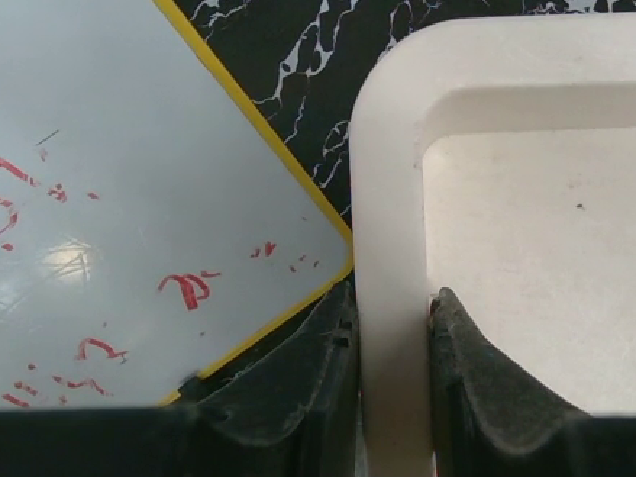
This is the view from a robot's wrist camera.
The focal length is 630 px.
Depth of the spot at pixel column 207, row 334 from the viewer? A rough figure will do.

0.36 metres

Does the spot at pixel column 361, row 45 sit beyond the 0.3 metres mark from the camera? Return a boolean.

True

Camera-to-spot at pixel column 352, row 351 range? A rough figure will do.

0.11 metres

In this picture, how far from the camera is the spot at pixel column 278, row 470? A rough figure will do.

0.04 metres

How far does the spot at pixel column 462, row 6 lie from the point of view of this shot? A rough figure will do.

0.40 metres

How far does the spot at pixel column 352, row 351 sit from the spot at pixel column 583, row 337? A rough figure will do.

0.08 metres

